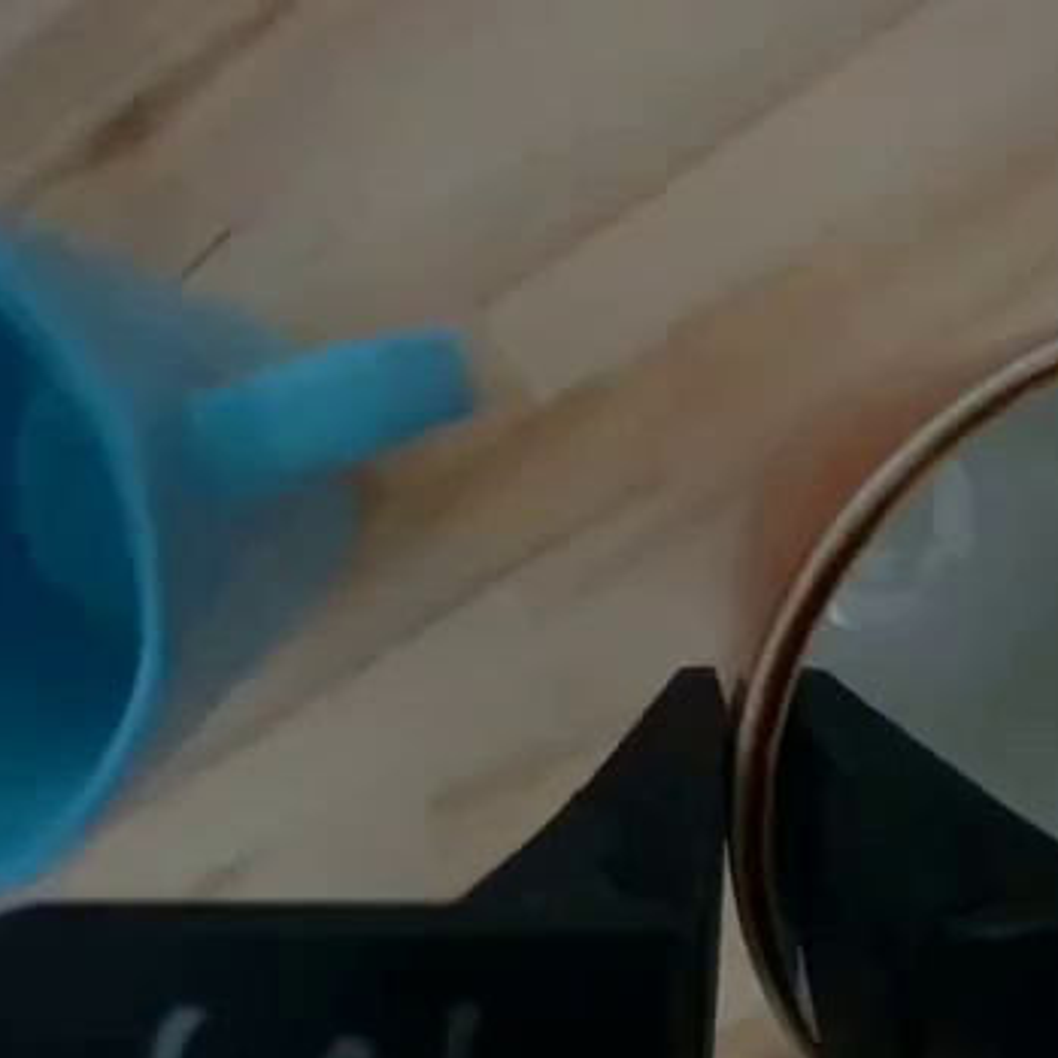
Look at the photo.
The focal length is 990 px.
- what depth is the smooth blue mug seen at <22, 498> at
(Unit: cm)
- The depth is 19.1 cm.
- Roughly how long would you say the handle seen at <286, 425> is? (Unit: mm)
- My estimate is 32 mm.
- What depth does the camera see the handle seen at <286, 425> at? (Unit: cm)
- 11.6 cm.
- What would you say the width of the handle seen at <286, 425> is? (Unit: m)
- About 0.013 m, judging by the image.
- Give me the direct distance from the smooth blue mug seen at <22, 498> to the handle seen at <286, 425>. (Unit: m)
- I get 0.111 m.
